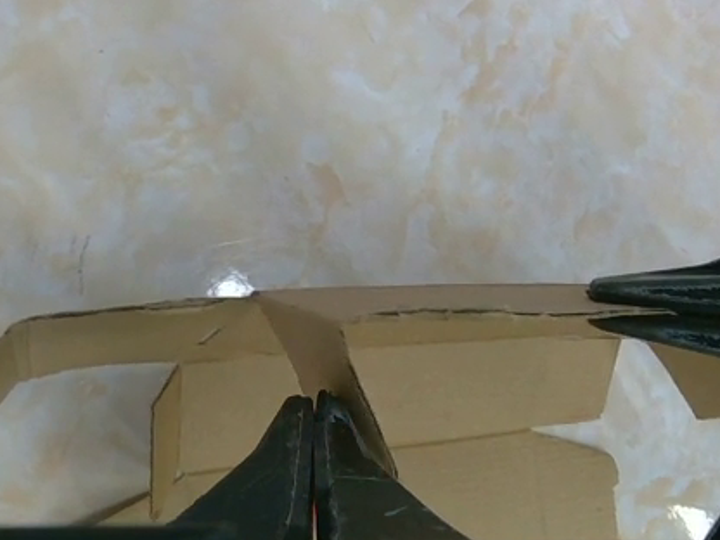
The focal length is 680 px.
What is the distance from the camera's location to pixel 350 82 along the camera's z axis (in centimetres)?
32.5

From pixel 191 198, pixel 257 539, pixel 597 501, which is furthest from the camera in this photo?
pixel 597 501

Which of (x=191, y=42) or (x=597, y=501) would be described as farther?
(x=597, y=501)

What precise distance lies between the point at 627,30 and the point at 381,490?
39.9 cm

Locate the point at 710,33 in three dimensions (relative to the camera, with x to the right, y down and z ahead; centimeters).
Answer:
(21.9, -14.7, 45.2)

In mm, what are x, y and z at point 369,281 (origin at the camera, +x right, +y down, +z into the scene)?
(4, 5, 308)

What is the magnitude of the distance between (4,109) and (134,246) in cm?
7.0

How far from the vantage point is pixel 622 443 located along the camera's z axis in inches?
14.04

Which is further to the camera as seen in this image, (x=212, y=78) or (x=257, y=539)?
(x=212, y=78)

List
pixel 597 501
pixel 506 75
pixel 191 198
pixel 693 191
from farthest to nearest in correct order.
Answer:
pixel 693 191 → pixel 506 75 → pixel 597 501 → pixel 191 198

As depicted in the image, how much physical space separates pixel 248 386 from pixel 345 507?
0.193m

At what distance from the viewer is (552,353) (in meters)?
0.337

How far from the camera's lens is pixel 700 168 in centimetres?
42.4

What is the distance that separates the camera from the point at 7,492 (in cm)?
22.7

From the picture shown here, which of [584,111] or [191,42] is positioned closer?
[191,42]

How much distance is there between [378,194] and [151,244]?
10.8 centimetres

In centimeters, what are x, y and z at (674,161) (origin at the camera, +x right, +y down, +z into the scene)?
(18.3, -6.2, 41.4)

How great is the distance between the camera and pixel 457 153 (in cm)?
34.5

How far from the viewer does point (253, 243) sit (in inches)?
11.33

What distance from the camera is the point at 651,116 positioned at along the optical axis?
1.356ft

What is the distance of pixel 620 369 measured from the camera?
0.365 m

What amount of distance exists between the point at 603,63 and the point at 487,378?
0.668 ft

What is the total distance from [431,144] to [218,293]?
0.132m
